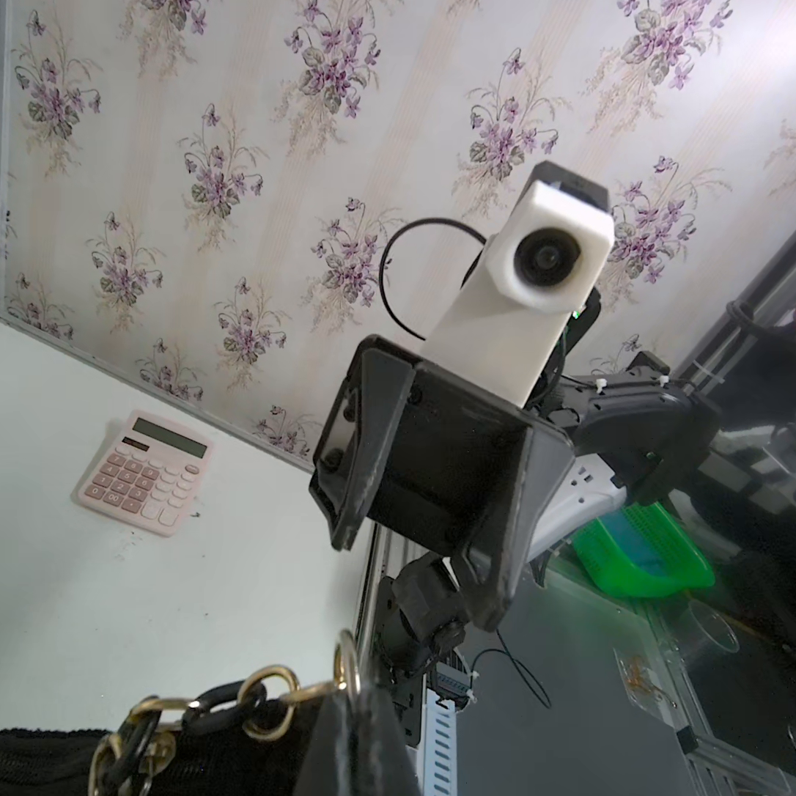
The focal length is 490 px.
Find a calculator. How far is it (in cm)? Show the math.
Position in the image: (143, 481)
Edges: (103, 453), (196, 491)
Size in pixels = sqrt((196 - 103)^2 + (491 - 453)^2) = 100 px
Physical size ≈ 12.0 cm
Depth = focal length * physical size / size in pixels = 490 * 12.0 / 100 = 58.8 cm
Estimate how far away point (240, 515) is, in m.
0.66
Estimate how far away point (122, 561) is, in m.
0.54
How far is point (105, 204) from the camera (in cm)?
72.6
